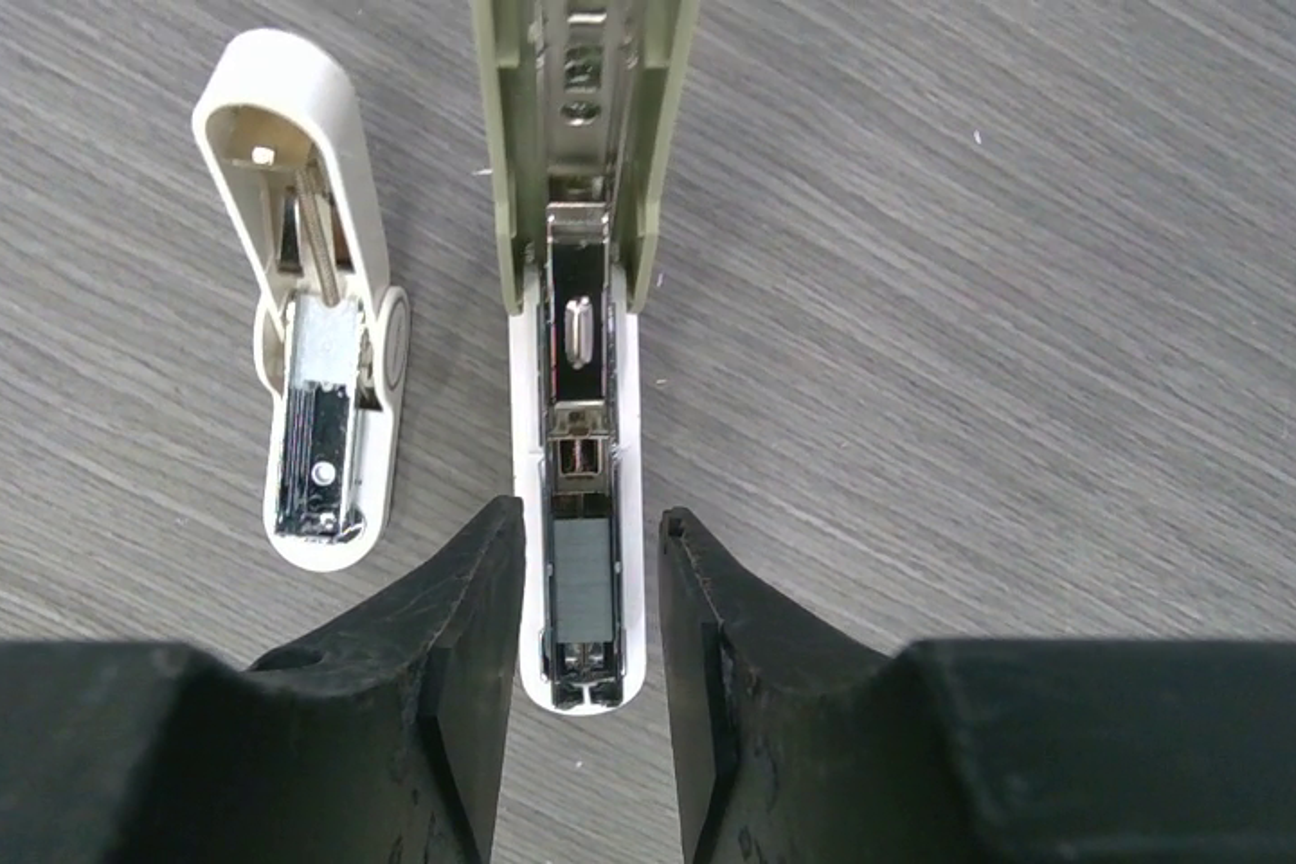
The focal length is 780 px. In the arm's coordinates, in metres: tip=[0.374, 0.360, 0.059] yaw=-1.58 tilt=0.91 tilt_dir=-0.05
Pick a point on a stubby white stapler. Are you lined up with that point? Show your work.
Stubby white stapler: pixel (278, 130)
Going straight down, the gripper lands at: (587, 521)
Gap right in the picture ~ -0.050 m
Gap up in the picture ~ 0.064 m
Picture right, in the arm's axes = (cos(yaw), sin(yaw)) = (cos(-1.58), sin(-1.58)) = (-0.009, -1.000)
Picture up, in the arm's axes = (-sin(yaw), cos(yaw)) = (1.000, -0.009)
Move = gap right * picture right + gap up * picture up = -0.050 * (-0.009, -1.000) + 0.064 * (1.000, -0.009) = (0.064, 0.049) m
New position = tip + move = (0.374, 0.360) + (0.064, 0.049) = (0.438, 0.409) m
Distance to move = sqrt(0.064**2 + 0.049**2) = 0.081 m
Lined up (within 0.02 m)? 0.081 >= 0.02, so no
